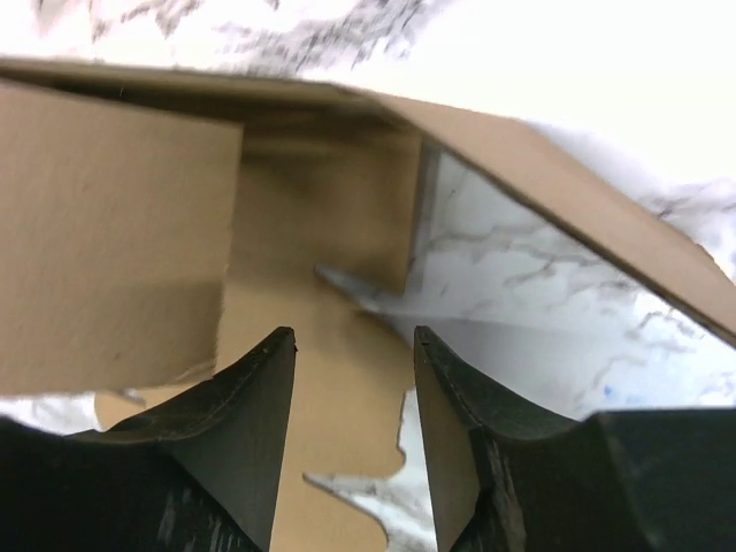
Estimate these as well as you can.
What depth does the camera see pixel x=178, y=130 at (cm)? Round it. Approx. 9 cm
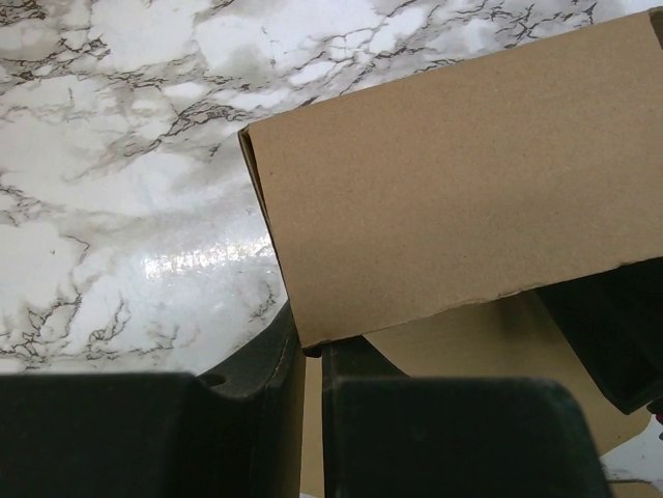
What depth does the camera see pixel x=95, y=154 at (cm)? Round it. Approx. 21 cm
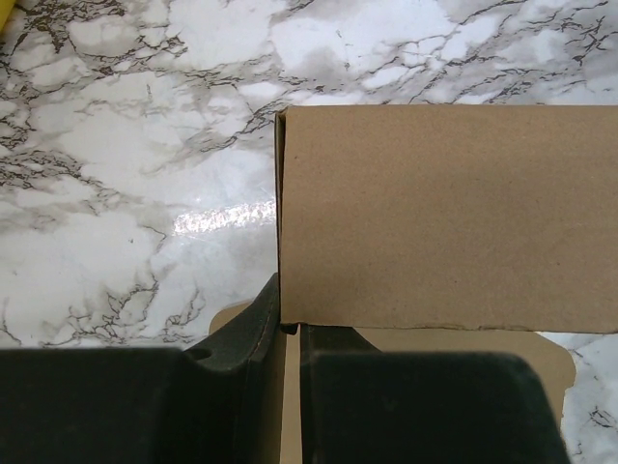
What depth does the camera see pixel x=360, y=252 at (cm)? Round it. Approx. 10 cm
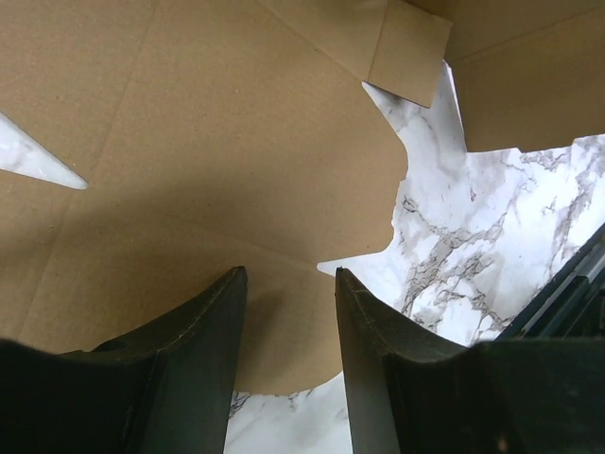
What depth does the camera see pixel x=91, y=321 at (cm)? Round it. Approx. 12 cm
